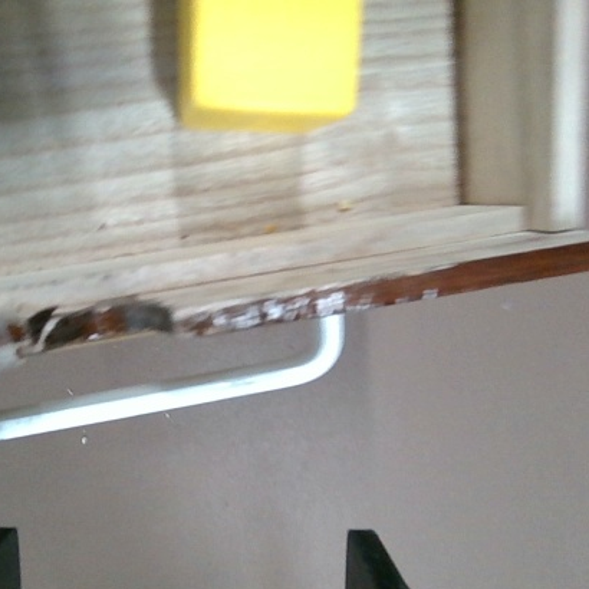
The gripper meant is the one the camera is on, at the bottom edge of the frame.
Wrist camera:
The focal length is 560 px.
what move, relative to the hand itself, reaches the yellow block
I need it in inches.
1.1 inches to the right, 6.2 inches up, 1.6 inches forward
